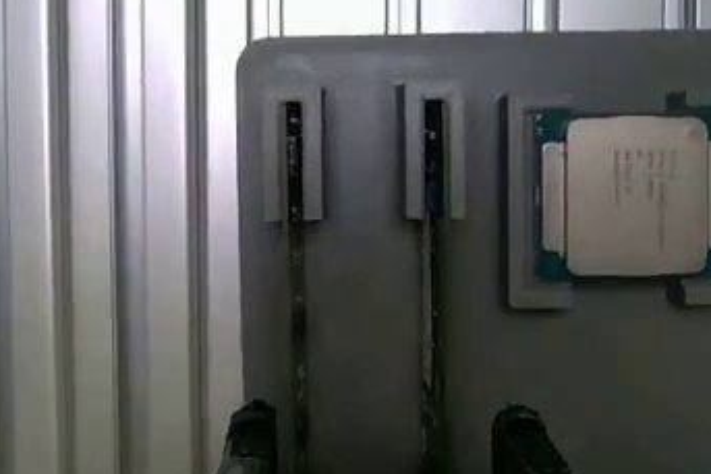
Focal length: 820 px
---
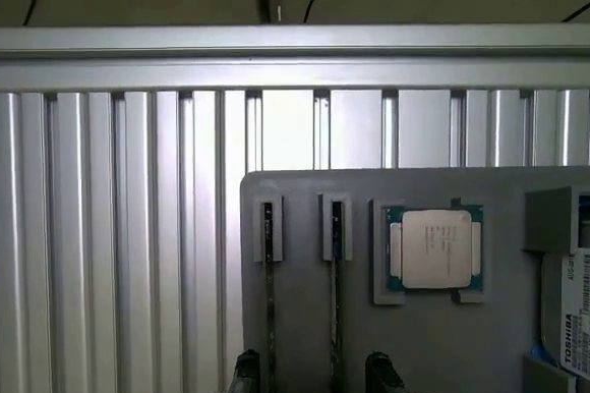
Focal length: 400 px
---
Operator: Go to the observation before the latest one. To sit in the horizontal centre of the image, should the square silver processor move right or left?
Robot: Left.
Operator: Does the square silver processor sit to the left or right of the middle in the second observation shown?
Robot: Right.
